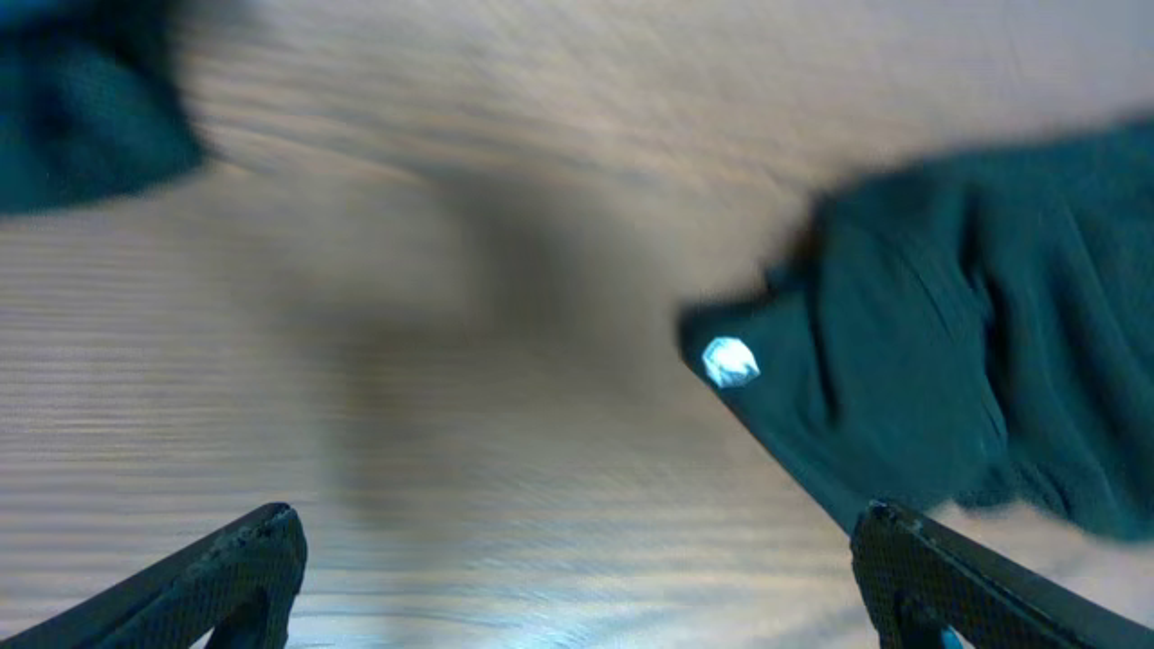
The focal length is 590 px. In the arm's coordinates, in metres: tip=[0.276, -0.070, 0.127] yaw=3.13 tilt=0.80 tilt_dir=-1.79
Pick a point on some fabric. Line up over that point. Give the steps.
Fabric: pixel (947, 341)
Where the gripper would land: (501, 525)
Error right in the image ≈ 0.197 m
Error up in the image ≈ 0.080 m
Image right, in the arm's axes = (cos(yaw), sin(yaw)) = (cos(3.13), sin(3.13)) = (-1.000, 0.012)
Image up, in the arm's axes = (-sin(yaw), cos(yaw)) = (-0.012, -1.000)
Move = error right × image right + error up × image up = 0.197 × (-1.000, 0.012) + 0.080 × (-0.012, -1.000) = (-0.198, -0.078) m
Target = tip + move = (0.276, -0.070) + (-0.198, -0.078) = (0.078, -0.148) m
Distance to move = √((-0.198)² + (-0.078)²) = 0.213 m
Lined up before the move (within 0.02 m)? 0.213 ≥ 0.02, so no
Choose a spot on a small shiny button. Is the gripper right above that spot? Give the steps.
Small shiny button: pixel (731, 363)
Where the gripper would land: (501, 525)
Error right in the image ≈ 0.093 m
Error up in the image ≈ 0.066 m
Image right, in the arm's axes = (cos(yaw), sin(yaw)) = (cos(3.13), sin(3.13)) = (-1.000, 0.012)
Image up, in the arm's axes = (-sin(yaw), cos(yaw)) = (-0.012, -1.000)
Move = error right × image right + error up × image up = 0.093 × (-1.000, 0.012) + 0.066 × (-0.012, -1.000) = (-0.094, -0.065) m
Target = tip + move = (0.276, -0.070) + (-0.094, -0.065) = (0.182, -0.135) m
Distance to move = √((-0.094)² + (-0.065)²) = 0.114 m
Lined up (within 0.02 m)? 0.114 ≥ 0.02, so no
